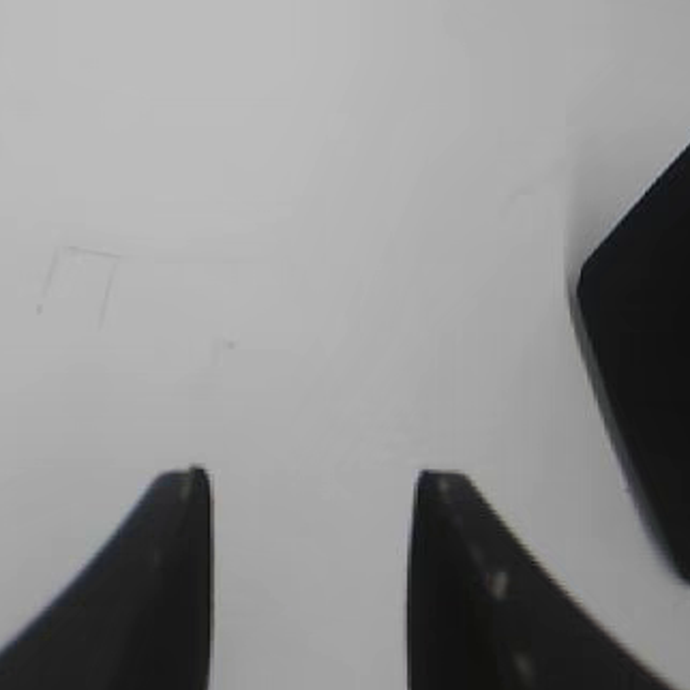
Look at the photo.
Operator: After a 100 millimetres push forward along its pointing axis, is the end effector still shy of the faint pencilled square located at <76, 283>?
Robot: yes
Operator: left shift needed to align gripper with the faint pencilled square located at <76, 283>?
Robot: yes
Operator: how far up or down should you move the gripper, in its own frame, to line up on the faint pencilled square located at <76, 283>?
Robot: down 80 millimetres
